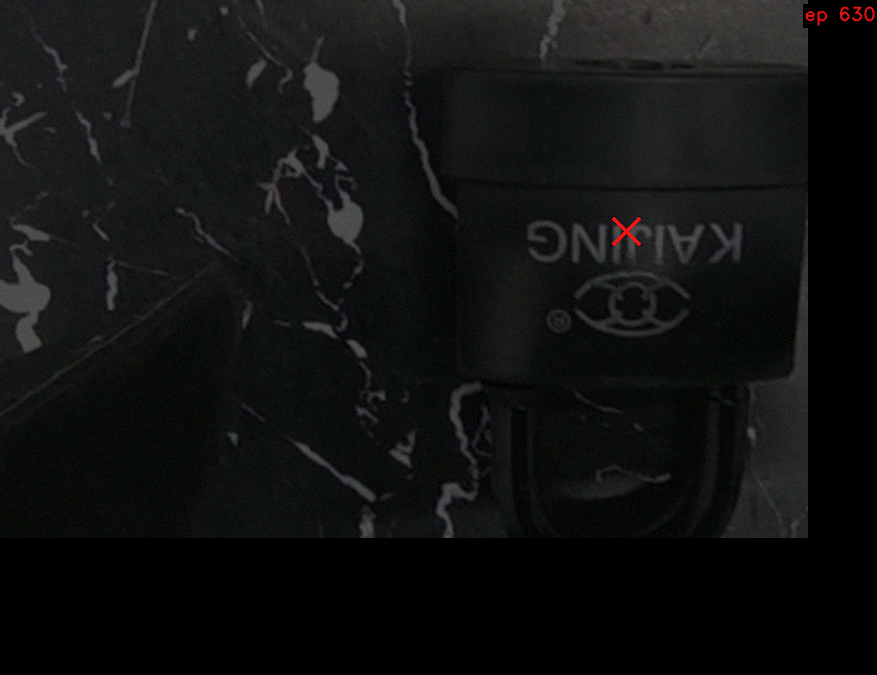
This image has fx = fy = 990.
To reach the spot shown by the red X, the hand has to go right.
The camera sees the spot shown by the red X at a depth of 140 mm.
